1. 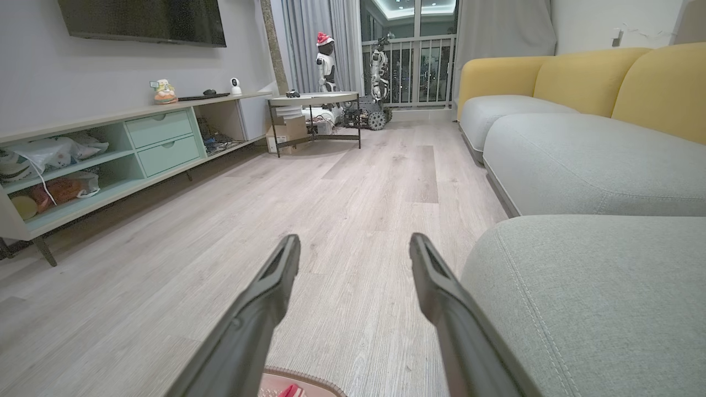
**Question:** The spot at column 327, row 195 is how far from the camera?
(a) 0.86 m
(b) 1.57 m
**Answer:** b

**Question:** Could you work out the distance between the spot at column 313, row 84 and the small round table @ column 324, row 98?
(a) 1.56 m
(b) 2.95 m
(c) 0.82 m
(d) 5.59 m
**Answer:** a

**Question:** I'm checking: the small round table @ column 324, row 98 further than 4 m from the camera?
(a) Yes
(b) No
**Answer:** b

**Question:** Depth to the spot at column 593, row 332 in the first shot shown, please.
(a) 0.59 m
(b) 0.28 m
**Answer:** b

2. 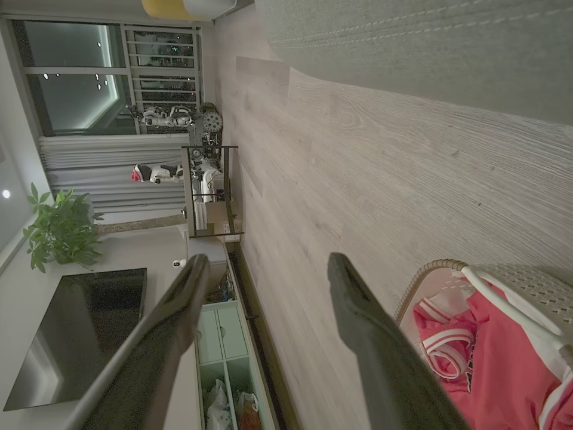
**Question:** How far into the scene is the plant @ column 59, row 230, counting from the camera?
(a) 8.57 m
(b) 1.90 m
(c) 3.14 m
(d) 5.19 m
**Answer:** c

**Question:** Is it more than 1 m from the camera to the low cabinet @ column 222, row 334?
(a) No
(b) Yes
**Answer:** b

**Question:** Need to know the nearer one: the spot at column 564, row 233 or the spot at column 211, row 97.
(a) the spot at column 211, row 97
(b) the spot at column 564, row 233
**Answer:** b

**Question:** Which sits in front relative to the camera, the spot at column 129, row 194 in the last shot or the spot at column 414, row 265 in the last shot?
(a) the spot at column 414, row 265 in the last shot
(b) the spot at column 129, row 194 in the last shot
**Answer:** a

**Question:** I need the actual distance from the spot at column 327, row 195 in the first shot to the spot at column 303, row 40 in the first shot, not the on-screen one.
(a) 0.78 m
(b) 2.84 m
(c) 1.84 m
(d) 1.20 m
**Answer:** b

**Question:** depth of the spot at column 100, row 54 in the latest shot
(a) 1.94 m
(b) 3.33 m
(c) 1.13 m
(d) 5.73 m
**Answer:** b

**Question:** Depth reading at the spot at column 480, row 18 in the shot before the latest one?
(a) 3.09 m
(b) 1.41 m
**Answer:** a

